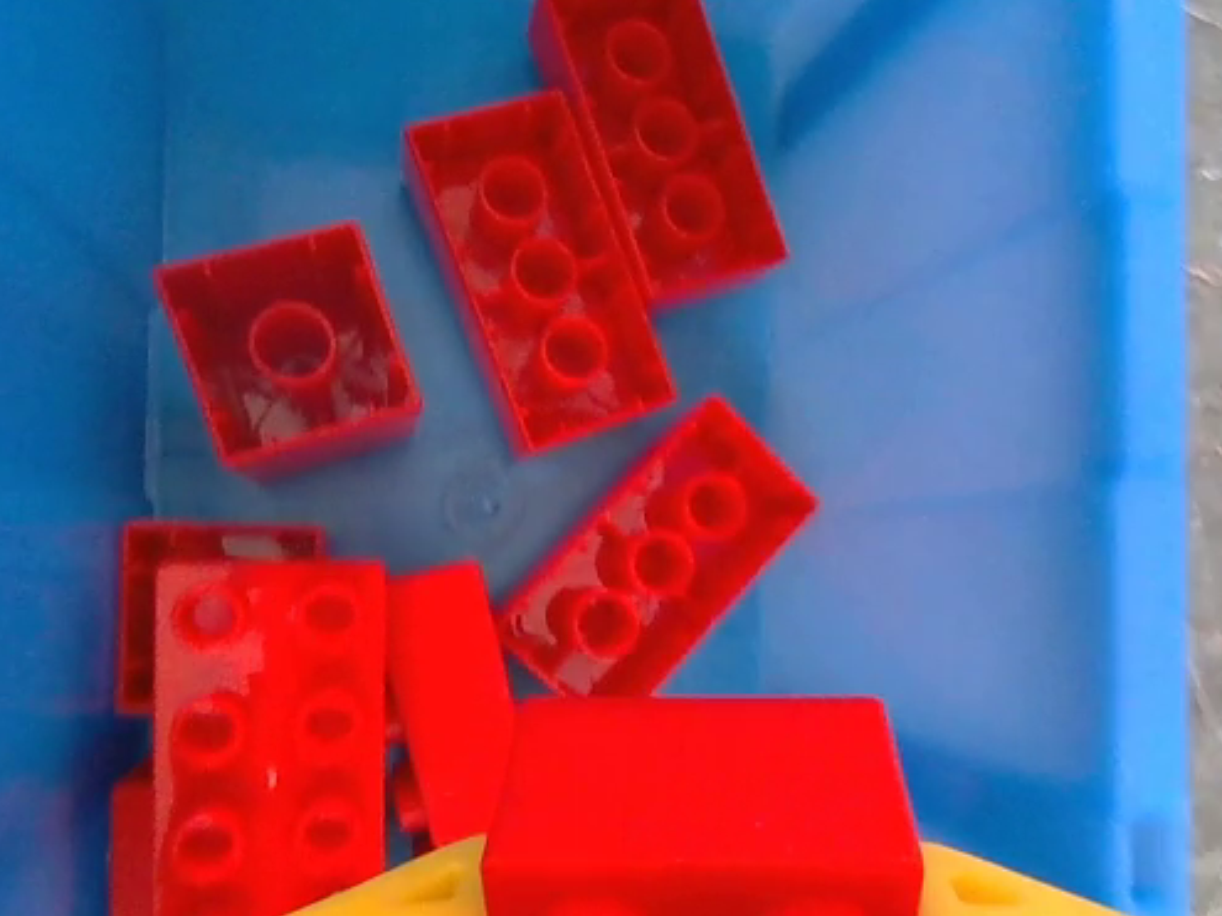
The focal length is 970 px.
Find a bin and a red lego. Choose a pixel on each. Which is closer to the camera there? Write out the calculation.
Bin: at (1050, 440), depth ~ 13.0 cm
Red lego: at (694, 833), depth ~ 6.8 cm
Comparison: 6.8 < 13.0
Answer: red lego
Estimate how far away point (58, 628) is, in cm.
13.9
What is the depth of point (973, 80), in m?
0.149
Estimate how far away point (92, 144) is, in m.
0.146
